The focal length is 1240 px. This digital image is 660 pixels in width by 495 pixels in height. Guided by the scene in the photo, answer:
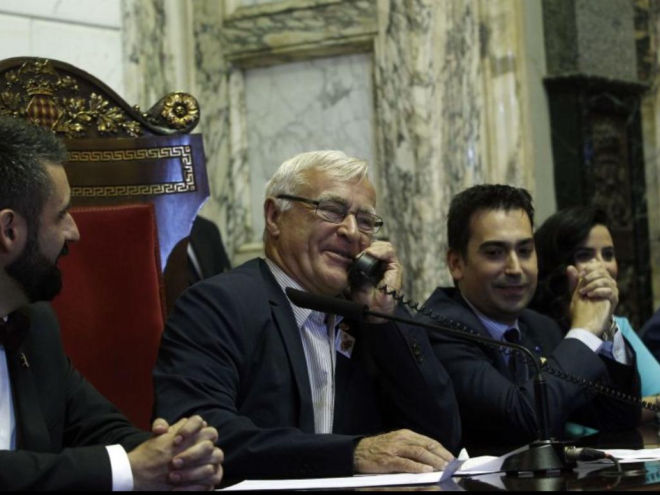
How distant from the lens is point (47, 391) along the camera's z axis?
2.67 meters

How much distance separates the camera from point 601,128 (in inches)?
246

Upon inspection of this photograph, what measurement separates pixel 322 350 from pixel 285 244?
0.91 ft

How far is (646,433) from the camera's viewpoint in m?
3.26

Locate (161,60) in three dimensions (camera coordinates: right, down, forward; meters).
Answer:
(-0.74, -0.83, 5.51)

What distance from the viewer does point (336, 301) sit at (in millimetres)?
2561

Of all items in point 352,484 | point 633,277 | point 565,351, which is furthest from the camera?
point 633,277

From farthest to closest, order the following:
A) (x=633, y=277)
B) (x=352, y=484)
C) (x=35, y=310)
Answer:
(x=633, y=277) > (x=35, y=310) > (x=352, y=484)

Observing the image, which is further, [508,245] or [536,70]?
[536,70]

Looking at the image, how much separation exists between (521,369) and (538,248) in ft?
2.54

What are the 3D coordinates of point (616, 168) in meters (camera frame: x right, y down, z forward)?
(1.46, -0.40, 6.35)

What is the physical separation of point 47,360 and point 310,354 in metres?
0.61

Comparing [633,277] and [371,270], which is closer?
[371,270]

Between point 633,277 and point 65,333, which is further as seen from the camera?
point 633,277

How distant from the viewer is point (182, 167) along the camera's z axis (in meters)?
3.38

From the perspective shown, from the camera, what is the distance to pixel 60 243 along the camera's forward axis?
259 cm

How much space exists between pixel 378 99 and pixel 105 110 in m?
2.46

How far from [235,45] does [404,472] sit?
3871 millimetres

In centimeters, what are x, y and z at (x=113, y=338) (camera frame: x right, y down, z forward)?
(-55, 23, 315)

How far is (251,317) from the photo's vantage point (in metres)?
2.84

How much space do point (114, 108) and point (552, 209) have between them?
10.1ft

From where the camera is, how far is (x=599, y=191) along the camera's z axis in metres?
6.16

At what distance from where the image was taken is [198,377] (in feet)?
8.72
